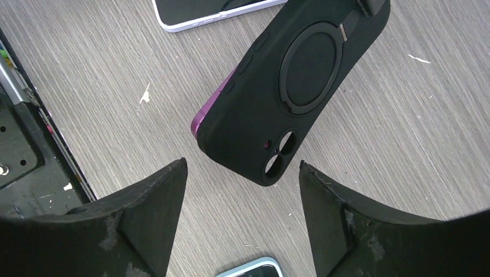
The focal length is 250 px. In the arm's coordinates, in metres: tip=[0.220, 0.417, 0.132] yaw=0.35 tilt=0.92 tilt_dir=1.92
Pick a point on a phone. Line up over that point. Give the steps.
Phone: at (252, 123)
Going straight down, the gripper lands at: (241, 167)
Offset right in the picture ≈ 0.007 m
Offset up in the picture ≈ 0.024 m
Picture right, in the arm's axes = (cos(yaw), sin(yaw)) = (cos(0.35), sin(0.35)) = (0.939, 0.343)
Picture up, in the arm's axes = (-sin(yaw), cos(yaw)) = (-0.343, 0.939)
Move = offset right × picture right + offset up × picture up = 0.007 × (0.939, 0.343) + 0.024 × (-0.343, 0.939) = (-0.002, 0.025) m
Goal = tip + move = (0.220, 0.417) + (-0.002, 0.025) = (0.218, 0.442) m
Distance to move = √((-0.002)² + 0.025²) = 0.025 m
Lined up already (within 0.02 m)? 0.025 ≥ 0.02, so no
